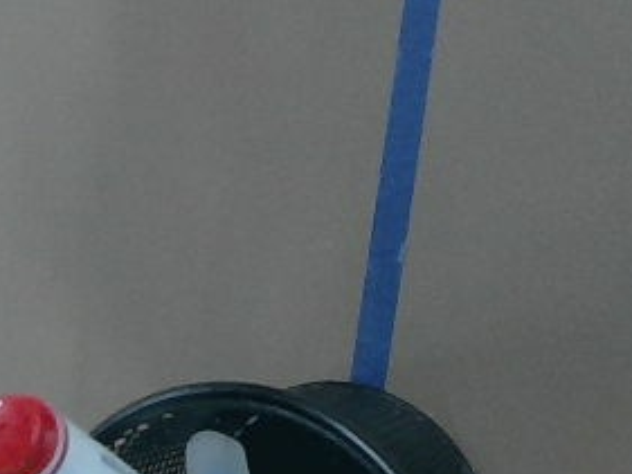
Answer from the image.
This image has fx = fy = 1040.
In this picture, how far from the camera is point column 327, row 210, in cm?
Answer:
30.1
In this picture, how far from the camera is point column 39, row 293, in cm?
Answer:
32.0
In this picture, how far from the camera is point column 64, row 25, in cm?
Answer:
32.6
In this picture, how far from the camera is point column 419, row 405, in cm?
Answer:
29.0
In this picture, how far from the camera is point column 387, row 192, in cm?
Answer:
29.7
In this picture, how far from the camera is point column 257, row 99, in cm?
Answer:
30.9
